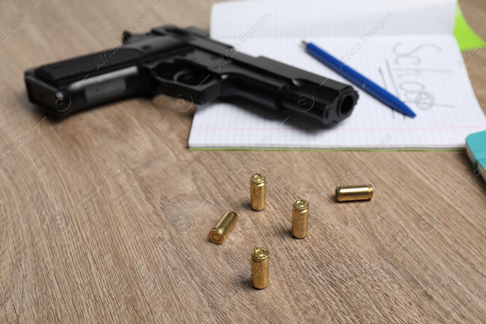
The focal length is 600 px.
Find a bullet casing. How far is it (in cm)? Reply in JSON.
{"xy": [259, 267], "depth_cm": 32.2}
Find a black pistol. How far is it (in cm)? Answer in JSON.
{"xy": [183, 76], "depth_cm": 47.3}
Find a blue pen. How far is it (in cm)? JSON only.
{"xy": [358, 80], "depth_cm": 47.0}
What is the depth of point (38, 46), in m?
0.560
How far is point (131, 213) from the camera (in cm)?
36.9
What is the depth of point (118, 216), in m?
0.368
